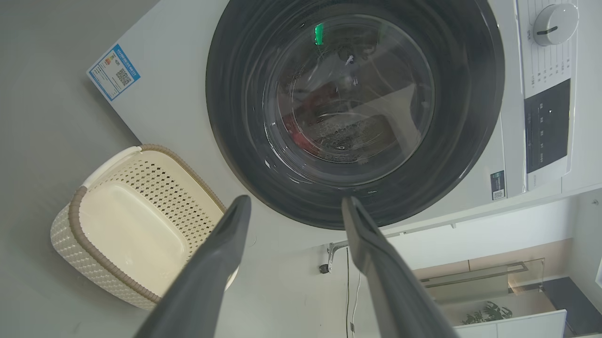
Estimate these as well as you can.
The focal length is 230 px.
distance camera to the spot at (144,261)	18 inches
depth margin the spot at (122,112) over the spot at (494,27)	6 inches
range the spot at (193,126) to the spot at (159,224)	9 inches
